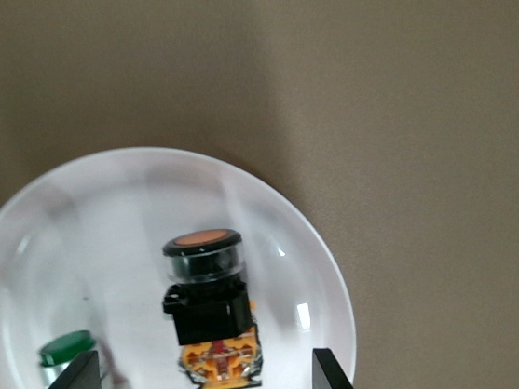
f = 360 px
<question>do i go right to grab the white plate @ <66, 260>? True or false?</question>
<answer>False</answer>
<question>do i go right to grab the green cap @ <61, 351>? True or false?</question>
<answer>False</answer>
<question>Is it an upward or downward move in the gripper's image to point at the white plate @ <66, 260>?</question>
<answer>up</answer>
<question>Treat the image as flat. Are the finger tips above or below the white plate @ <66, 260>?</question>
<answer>Below</answer>
